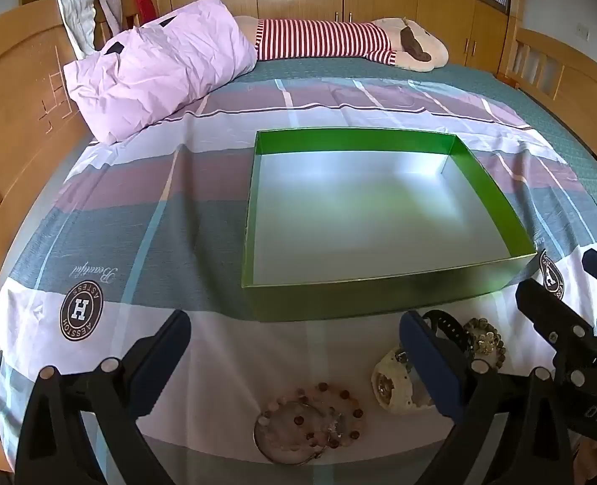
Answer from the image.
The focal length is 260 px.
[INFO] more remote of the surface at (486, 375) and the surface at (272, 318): The surface at (272, 318).
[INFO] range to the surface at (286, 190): 323 millimetres.
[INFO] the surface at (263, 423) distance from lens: 168 millimetres.
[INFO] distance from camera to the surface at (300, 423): 168 millimetres.
